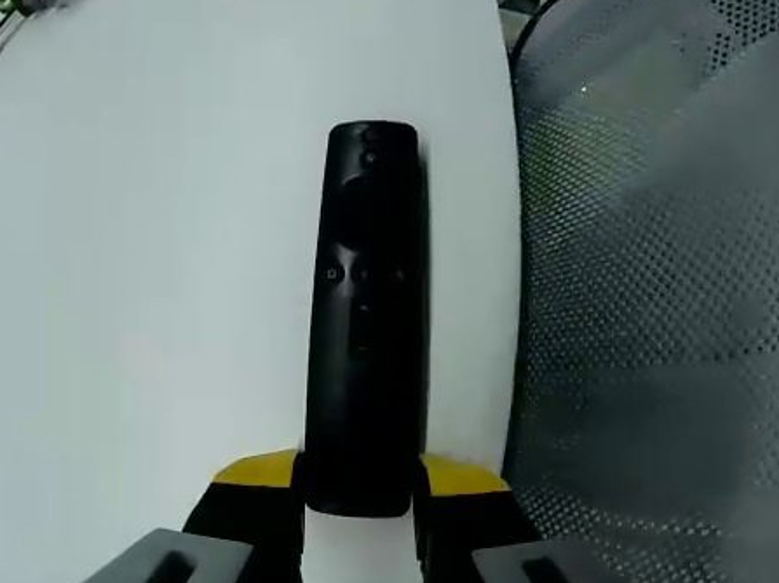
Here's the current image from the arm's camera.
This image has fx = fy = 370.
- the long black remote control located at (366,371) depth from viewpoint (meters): 0.106
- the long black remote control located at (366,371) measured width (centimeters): 3.5
